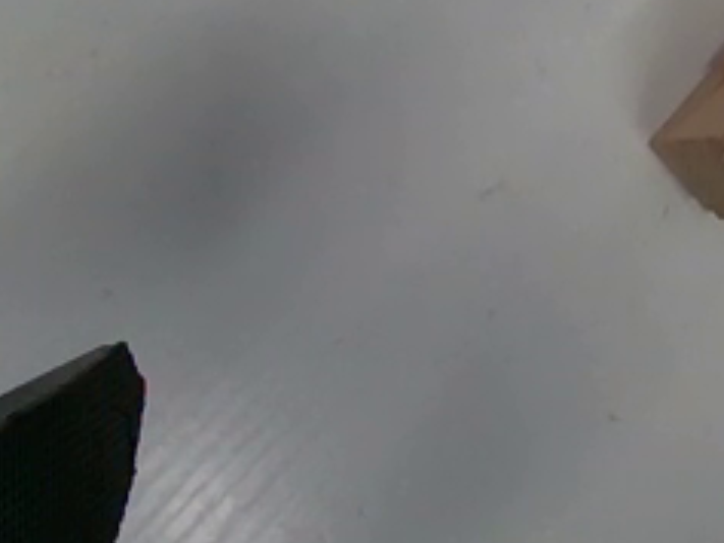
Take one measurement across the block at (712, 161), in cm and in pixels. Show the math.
Actual size ≈ 3.8 cm
Edges: (709, 208), (718, 77)
Size in the image = sqrt((718 - 709)^2 + (208 - 77)^2) = 131 px
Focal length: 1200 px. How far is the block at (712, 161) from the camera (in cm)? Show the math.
Distance from the camera = focal length * actual size / size in the image = 1200 * 3.8 / 131 = 34.8 cm
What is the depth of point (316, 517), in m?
0.319
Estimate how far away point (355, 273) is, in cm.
32.2
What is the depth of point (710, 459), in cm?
37.1
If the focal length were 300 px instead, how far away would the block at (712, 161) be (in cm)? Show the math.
Distance from the camera = focal length * actual size / size in the image = 300 * 3.8 / 131 = 8.7 cm
